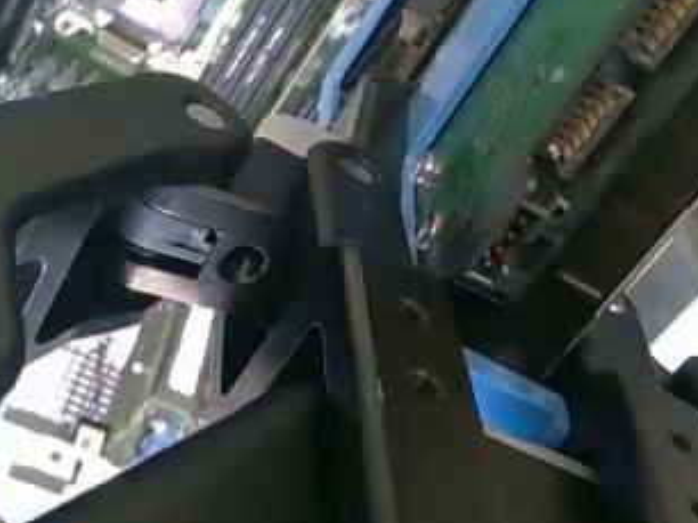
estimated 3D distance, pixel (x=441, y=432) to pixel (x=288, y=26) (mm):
390
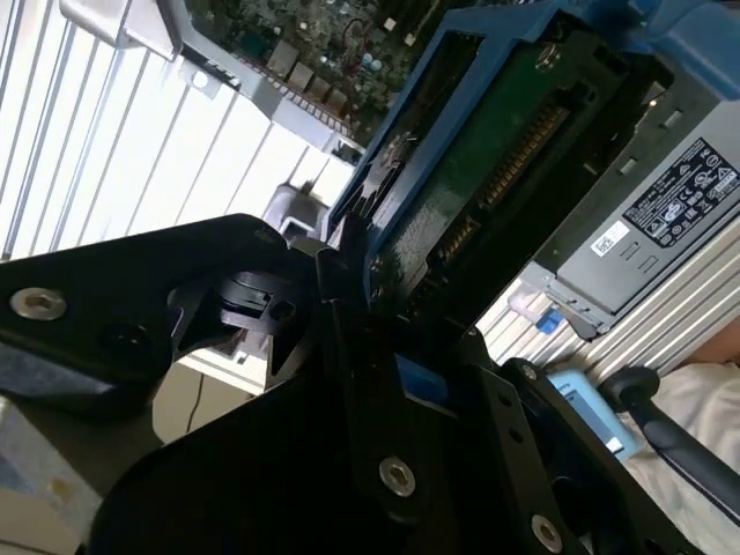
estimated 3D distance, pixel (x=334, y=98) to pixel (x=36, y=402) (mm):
370
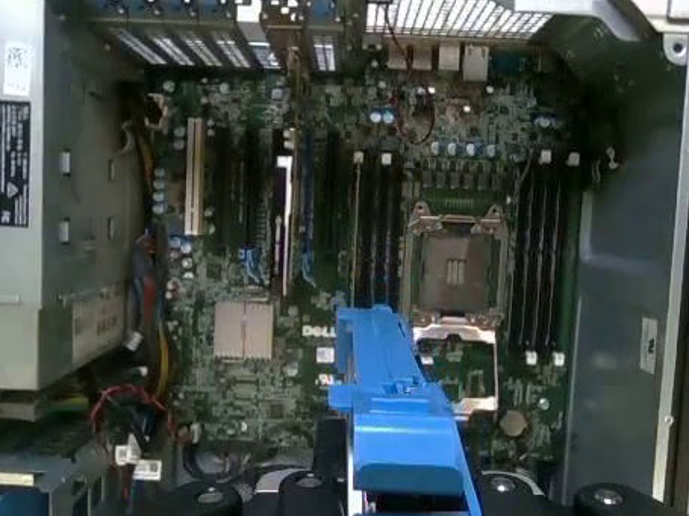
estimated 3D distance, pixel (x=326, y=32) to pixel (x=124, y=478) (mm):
320
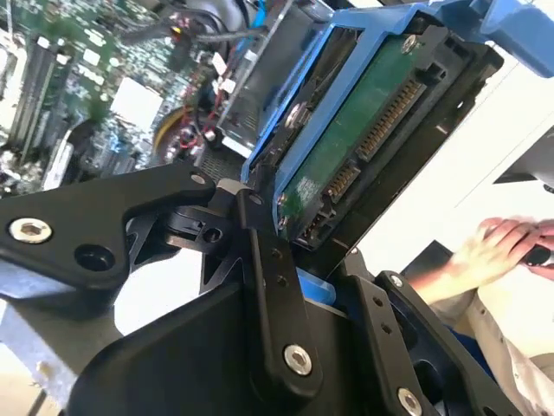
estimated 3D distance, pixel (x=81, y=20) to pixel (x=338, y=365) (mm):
414
